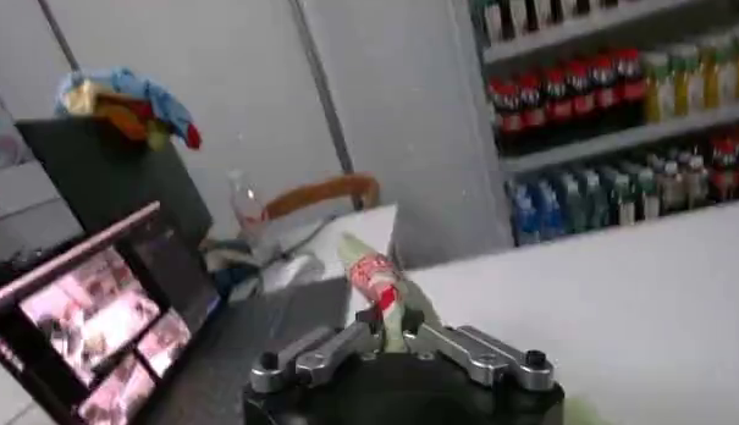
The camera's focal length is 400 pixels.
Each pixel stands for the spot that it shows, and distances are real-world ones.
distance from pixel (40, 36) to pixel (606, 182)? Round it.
Around 261 centimetres.
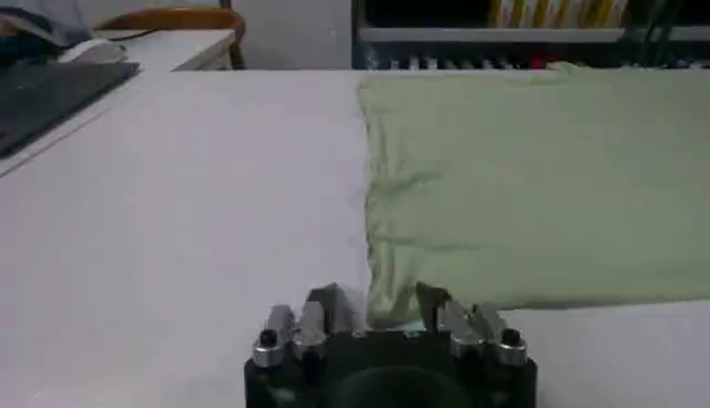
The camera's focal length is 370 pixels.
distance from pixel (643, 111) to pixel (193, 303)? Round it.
Around 57 centimetres.
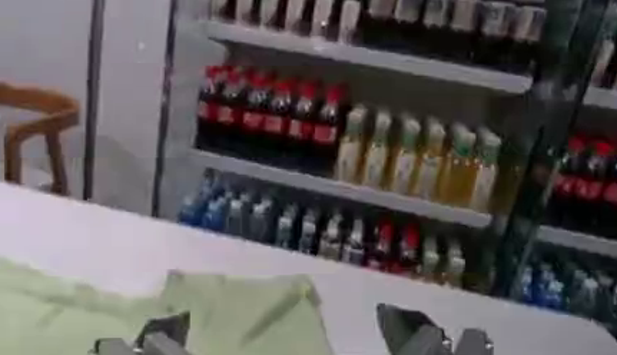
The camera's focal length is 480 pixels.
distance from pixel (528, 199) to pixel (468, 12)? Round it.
Around 49 centimetres.
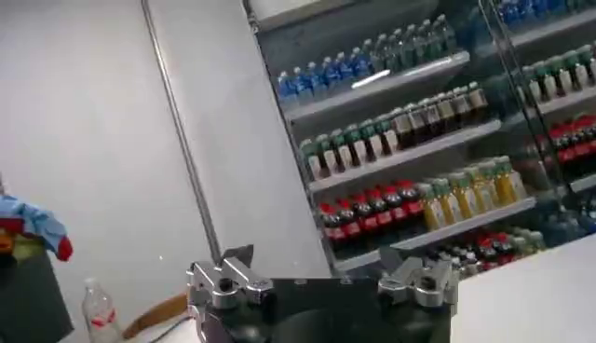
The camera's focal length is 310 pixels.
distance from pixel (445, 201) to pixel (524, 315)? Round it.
Around 96 centimetres.
